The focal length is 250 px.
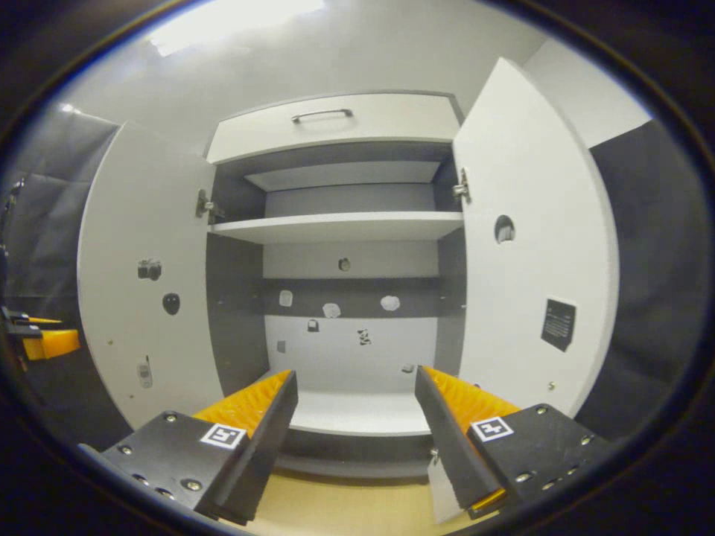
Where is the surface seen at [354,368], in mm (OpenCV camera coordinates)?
(-7, 343, 665)

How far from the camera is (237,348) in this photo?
19.74 inches

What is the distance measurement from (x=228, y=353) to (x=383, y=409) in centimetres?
42.5

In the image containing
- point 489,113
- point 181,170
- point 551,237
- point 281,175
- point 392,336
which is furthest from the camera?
point 392,336

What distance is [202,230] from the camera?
38.1 cm

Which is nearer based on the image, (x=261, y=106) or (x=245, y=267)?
(x=261, y=106)

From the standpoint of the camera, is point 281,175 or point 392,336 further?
point 392,336

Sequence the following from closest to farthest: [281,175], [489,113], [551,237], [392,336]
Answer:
[551,237]
[489,113]
[281,175]
[392,336]

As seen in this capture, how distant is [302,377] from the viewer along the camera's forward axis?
676 millimetres

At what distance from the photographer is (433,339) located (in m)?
0.641

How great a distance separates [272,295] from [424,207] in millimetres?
521

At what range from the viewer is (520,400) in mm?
175

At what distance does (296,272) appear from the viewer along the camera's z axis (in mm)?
675

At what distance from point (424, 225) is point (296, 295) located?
43.0 cm

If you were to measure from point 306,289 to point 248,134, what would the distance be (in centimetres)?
48.6

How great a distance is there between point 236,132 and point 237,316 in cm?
47.7

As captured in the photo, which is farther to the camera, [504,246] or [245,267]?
[245,267]

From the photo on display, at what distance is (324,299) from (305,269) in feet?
0.367

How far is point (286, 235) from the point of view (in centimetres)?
50.4

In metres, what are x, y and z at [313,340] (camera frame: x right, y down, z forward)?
(-0.128, 0.243, 0.674)

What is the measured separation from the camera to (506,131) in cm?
19.5

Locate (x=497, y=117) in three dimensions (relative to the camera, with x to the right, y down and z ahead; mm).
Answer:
(171, -210, 201)

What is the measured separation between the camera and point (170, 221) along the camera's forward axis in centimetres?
29.3
